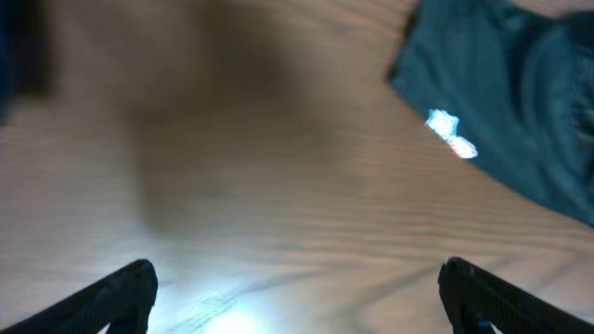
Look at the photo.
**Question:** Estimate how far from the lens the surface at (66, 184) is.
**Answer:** 17.1 centimeters.

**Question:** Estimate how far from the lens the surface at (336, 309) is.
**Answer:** 22.5 centimeters.

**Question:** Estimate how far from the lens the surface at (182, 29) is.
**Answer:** 19.5 centimeters.

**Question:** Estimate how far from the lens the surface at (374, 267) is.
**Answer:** 23.7 centimeters.

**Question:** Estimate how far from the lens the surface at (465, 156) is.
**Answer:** 27.3 centimeters.

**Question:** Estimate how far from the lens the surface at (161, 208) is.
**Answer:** 18.8 centimeters.

